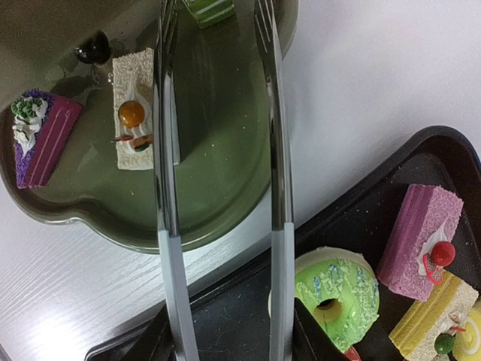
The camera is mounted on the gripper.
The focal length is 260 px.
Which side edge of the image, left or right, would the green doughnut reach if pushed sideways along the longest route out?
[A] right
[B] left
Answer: B
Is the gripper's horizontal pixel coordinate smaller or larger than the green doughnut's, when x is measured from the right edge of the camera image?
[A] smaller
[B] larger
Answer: B
